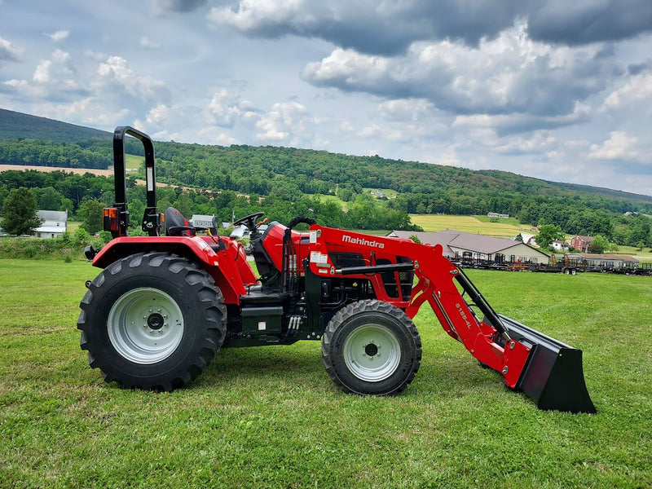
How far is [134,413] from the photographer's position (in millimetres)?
4324

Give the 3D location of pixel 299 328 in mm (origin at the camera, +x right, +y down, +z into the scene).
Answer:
(-323, 1028, 5684)

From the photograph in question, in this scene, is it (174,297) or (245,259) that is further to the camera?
(245,259)

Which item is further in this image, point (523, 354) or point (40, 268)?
point (40, 268)

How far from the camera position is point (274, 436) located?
3.93m

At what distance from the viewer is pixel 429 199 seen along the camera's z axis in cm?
6506

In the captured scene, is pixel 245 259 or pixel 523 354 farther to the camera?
pixel 245 259

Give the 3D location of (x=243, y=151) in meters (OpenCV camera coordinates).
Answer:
(-12.48, -13.95, 70.38)

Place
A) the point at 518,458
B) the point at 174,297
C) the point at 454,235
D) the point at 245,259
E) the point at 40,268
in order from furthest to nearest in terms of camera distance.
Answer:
the point at 454,235, the point at 40,268, the point at 245,259, the point at 174,297, the point at 518,458

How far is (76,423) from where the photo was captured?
13.3 feet

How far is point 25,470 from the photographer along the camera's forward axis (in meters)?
3.29

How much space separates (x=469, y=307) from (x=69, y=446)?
169 inches

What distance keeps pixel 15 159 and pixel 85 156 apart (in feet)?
64.1

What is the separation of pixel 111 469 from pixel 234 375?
7.78 ft

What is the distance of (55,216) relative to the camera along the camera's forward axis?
57.2 metres

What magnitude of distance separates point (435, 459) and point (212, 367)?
3299 millimetres

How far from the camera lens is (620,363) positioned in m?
6.93

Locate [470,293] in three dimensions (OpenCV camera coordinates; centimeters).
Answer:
(172, 59, 556)

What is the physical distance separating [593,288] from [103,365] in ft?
68.7

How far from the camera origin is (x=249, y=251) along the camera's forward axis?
623cm

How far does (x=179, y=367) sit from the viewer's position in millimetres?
4945

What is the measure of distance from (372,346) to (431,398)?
823 mm

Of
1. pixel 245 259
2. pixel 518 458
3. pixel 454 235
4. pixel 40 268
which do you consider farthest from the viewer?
pixel 454 235
